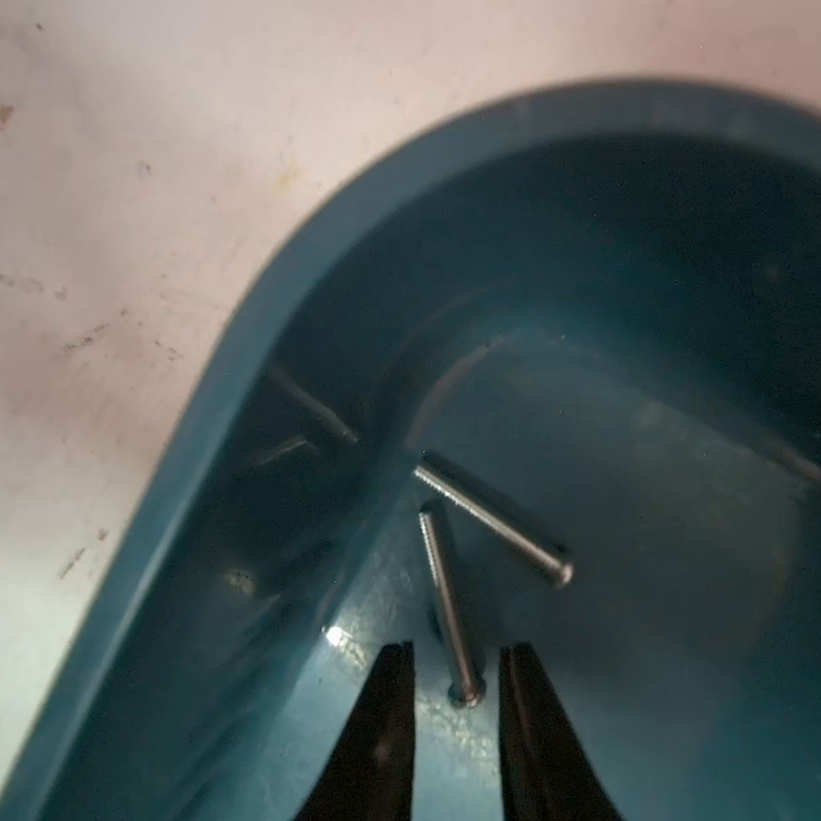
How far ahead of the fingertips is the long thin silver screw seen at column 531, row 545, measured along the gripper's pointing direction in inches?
0.9 in
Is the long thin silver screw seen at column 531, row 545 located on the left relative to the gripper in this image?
No
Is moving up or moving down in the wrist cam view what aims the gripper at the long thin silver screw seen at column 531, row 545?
Up
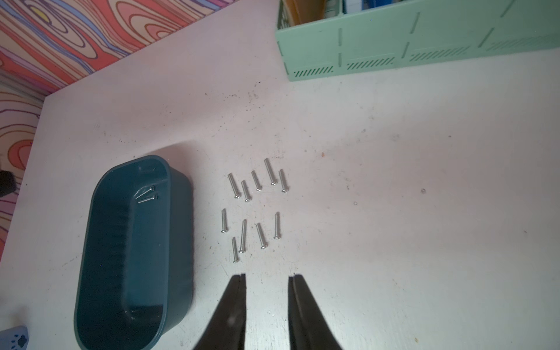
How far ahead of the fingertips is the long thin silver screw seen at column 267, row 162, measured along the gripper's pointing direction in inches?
8.9 in
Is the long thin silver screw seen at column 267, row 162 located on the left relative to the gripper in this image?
Yes
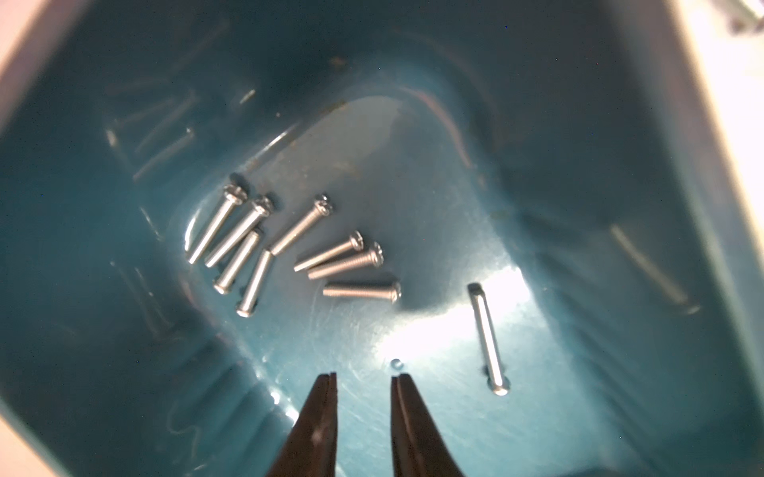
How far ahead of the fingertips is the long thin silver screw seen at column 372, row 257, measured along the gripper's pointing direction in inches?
1.4 in
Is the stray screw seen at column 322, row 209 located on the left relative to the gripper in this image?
Yes
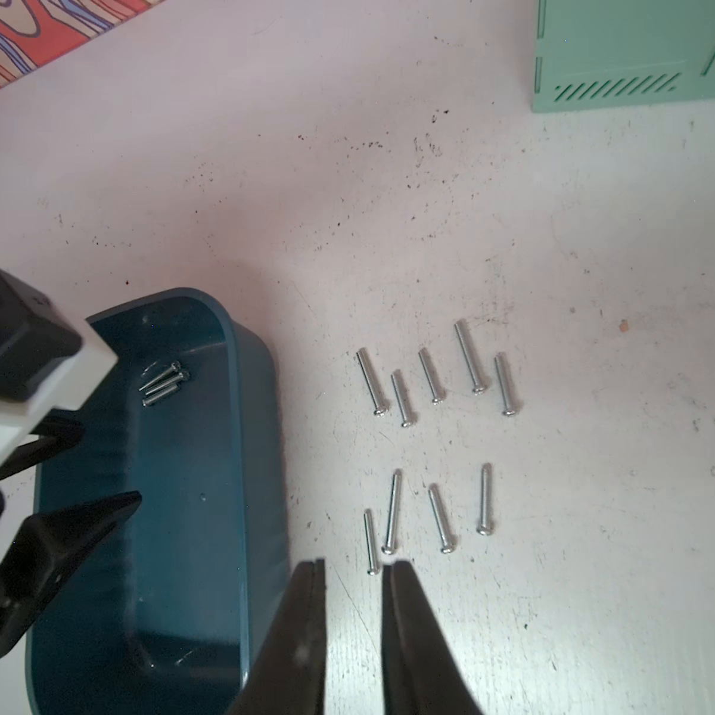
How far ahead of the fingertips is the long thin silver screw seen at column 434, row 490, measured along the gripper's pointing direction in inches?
4.6 in
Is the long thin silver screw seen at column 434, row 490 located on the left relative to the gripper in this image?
No
